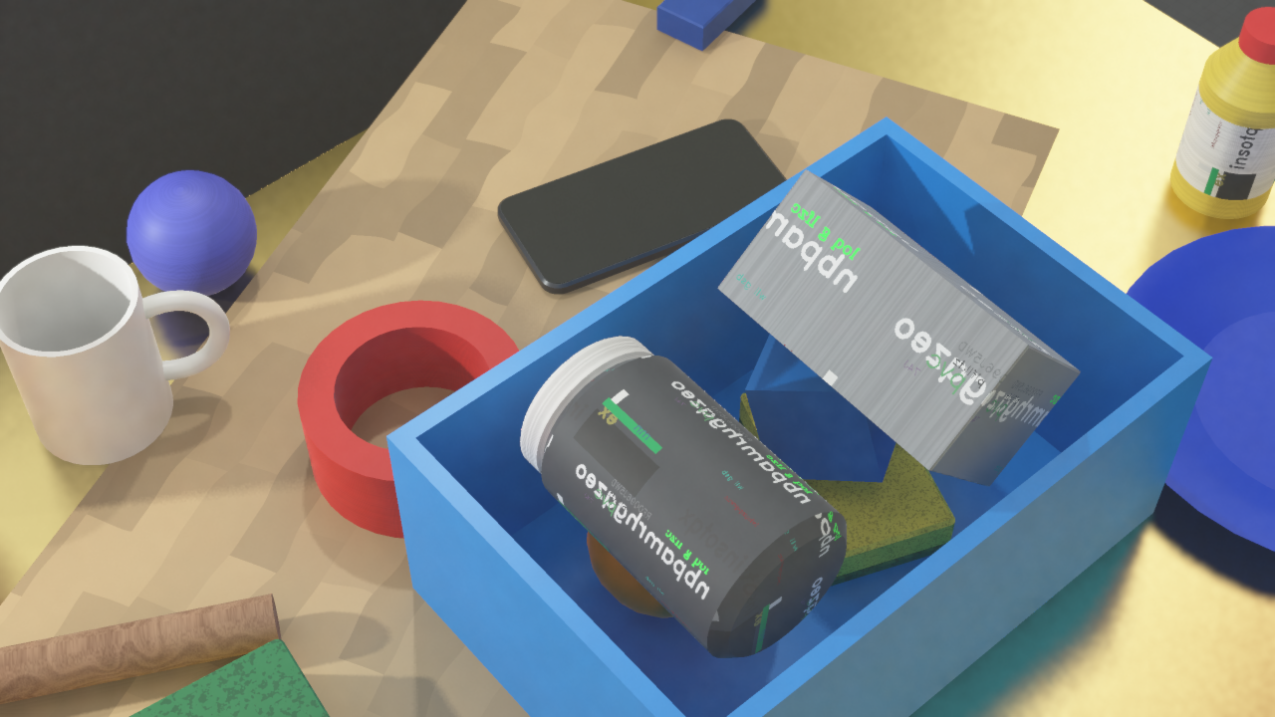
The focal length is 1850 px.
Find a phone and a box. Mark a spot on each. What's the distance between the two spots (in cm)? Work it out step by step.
Phone: at (637, 205), depth ≈ 102.2 cm
Box: at (897, 333), depth ≈ 77.0 cm
Offset in the image plane ≈ 13.1 cm
Depth offset = 102.2 - 77.0 = 25.2 cm
Distance = √(offset in the image plane² + depth offset²) = √(13.1² + 25.2²) = 28.4 cm
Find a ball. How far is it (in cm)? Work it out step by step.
Position in the image: (191, 233)
Edges: (128, 225), (256, 238)
Apparent span = √((256 - 128)² + (238 - 225)²) = 129 px
True span ≈ 6.5 cm
Depth = focal length · true span / apparent span = 1850 · 6.5 / 129 = 93.2 cm
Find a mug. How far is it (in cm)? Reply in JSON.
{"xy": [103, 376], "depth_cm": 87.5}
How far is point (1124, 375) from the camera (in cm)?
85.1
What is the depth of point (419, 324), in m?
0.916
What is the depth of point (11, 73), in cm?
126.9
